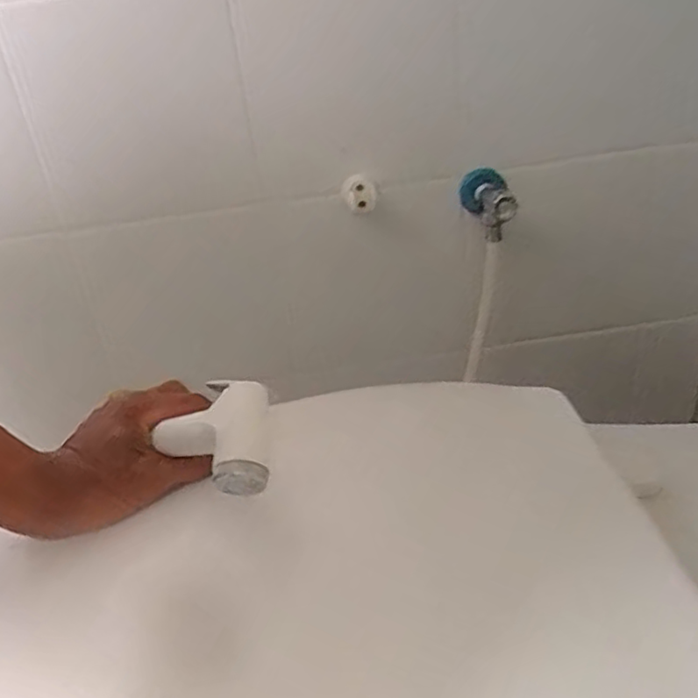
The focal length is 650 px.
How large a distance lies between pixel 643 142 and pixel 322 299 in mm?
381

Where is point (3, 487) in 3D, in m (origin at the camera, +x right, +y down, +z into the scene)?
(-0.191, 0.076, 0.357)

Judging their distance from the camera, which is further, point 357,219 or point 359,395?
point 357,219

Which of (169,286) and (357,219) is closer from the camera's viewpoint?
(357,219)

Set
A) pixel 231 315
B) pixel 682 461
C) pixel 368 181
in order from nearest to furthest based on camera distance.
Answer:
pixel 682 461
pixel 368 181
pixel 231 315

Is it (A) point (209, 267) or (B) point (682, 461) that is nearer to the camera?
(B) point (682, 461)

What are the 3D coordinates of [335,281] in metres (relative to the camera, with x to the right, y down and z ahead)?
(-0.016, -0.078, 0.741)

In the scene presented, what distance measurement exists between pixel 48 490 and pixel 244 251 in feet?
1.503

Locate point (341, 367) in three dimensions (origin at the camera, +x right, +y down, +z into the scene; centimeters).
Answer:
(-0.9, 2.3, 80.4)

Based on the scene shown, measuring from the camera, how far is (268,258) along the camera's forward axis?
76.9cm

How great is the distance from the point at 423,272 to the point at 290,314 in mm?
200

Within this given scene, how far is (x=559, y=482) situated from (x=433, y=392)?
132 millimetres

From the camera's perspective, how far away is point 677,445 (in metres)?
0.496

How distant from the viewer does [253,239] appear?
2.500ft

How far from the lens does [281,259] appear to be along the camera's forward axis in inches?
30.03

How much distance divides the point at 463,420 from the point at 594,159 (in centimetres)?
35.7

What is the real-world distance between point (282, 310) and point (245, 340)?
0.246ft

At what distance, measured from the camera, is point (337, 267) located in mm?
727

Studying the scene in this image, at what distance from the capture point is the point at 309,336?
80.3 centimetres

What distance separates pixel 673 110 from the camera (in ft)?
1.937

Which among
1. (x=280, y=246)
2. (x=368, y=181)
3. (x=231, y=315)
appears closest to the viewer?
(x=368, y=181)

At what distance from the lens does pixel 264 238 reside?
755 mm

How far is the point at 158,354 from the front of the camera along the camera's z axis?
0.875 m
